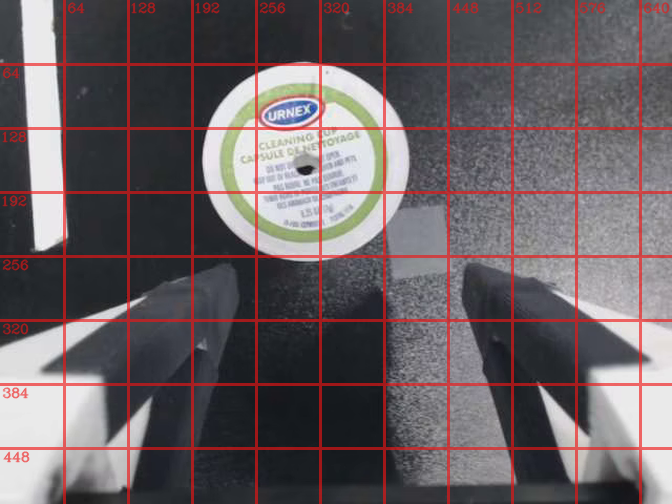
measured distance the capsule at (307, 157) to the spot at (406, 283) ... 58 millimeters.
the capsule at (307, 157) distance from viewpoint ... 153 millimeters.
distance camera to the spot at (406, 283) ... 194 millimeters.
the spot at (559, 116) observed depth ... 205 millimeters.
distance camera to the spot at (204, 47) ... 198 millimeters.
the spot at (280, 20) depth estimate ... 201 millimeters.
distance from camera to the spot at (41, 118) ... 191 millimeters.
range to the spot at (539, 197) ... 201 millimeters.
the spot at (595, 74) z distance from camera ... 208 millimeters.
